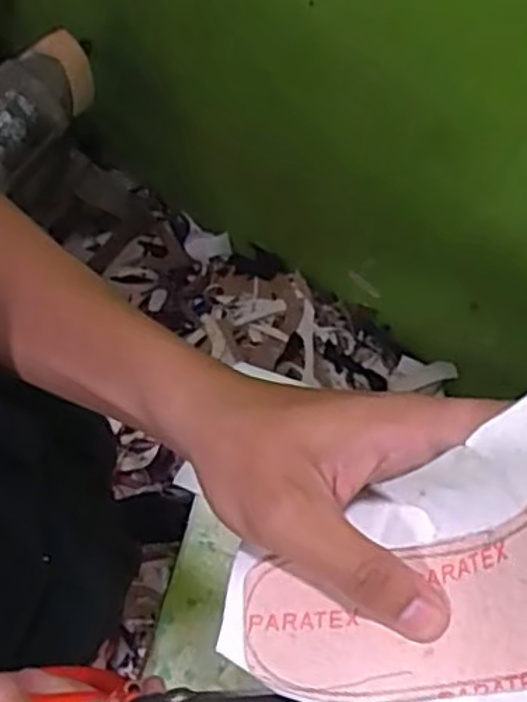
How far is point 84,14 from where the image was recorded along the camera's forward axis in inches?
48.96

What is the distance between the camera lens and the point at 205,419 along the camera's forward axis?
0.291 metres

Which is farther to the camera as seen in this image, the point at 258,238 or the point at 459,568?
the point at 258,238

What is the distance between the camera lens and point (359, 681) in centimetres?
25.4

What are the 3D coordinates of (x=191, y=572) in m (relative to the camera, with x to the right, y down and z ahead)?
(-0.066, 0.203, 0.718)

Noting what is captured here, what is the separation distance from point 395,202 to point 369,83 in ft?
0.648

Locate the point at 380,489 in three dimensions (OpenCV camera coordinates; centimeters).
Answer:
(4.2, 5.0, 29.1)

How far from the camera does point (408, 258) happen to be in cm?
123.8

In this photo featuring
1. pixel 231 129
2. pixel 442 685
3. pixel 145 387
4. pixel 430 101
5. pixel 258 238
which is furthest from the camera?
pixel 258 238

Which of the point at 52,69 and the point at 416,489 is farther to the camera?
the point at 52,69

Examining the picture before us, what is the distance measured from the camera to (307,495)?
0.853ft

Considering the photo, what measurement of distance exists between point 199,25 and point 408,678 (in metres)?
1.037

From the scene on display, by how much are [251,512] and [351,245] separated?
1105 mm

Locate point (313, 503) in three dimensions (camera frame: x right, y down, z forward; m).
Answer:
(0.016, 0.050, 0.258)

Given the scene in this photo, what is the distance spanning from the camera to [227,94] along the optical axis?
3.996 ft

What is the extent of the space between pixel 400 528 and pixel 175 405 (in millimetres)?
94

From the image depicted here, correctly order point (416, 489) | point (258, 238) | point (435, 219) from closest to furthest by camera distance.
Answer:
point (416, 489), point (435, 219), point (258, 238)

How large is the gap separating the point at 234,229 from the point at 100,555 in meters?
1.021

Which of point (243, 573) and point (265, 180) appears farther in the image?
point (265, 180)

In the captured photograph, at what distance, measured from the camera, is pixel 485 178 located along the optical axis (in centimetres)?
100.1

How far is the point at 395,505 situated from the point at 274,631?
64 mm

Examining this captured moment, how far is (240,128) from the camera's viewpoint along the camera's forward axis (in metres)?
1.276

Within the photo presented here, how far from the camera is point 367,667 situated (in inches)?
10.12
